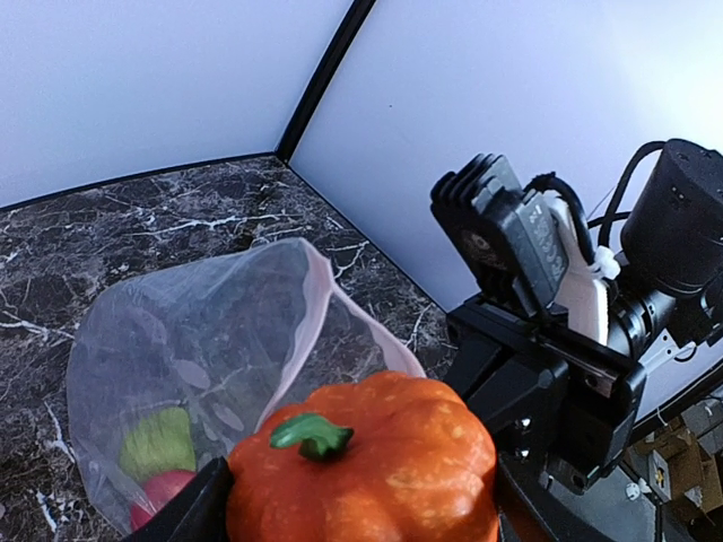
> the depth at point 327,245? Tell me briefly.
The depth of point 327,245 is 69.2 cm.
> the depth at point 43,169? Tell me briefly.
The depth of point 43,169 is 43.2 cm.
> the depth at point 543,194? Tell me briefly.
The depth of point 543,194 is 11.1 cm.
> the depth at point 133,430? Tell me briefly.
The depth of point 133,430 is 27.6 cm.
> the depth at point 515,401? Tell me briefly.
The depth of point 515,401 is 12.9 cm.
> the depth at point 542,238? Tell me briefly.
The depth of point 542,238 is 11.4 cm.
